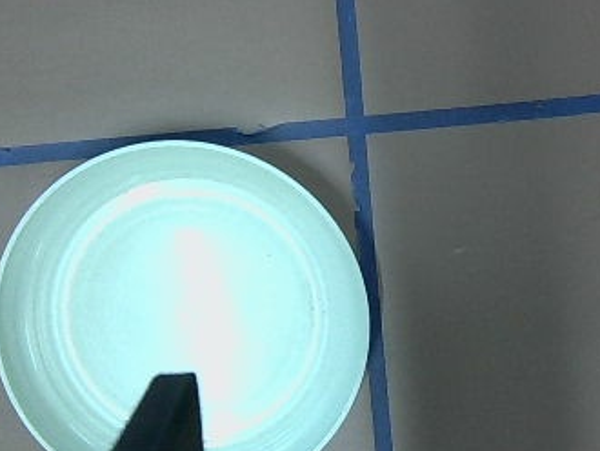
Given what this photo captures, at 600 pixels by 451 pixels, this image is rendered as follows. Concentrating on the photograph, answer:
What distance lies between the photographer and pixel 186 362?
0.480 m

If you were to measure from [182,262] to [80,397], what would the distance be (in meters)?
0.094

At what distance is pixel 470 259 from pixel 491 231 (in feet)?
0.063

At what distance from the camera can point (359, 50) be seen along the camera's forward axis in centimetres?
44.8

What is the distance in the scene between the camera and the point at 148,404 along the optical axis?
0.440 ft

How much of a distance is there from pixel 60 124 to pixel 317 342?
18.1 centimetres

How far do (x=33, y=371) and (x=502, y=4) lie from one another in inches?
12.54

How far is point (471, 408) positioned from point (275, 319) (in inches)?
4.78

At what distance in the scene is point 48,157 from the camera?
18.65 inches

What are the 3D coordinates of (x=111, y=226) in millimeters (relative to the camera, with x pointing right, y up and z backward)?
(-99, 0, -468)

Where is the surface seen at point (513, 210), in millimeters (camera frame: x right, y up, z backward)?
(116, 8, -454)

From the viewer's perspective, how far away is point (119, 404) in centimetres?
48.7

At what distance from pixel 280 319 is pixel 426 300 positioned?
0.263 ft

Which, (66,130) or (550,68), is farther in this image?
(66,130)

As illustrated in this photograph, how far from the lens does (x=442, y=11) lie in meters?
0.440

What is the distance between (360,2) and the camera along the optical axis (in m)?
0.443

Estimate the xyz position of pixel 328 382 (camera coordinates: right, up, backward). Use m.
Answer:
(0.016, -0.085, -0.465)

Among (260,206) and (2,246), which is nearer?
(260,206)

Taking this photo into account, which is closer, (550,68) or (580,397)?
(550,68)

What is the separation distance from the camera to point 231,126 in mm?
461

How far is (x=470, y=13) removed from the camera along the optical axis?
0.439 m
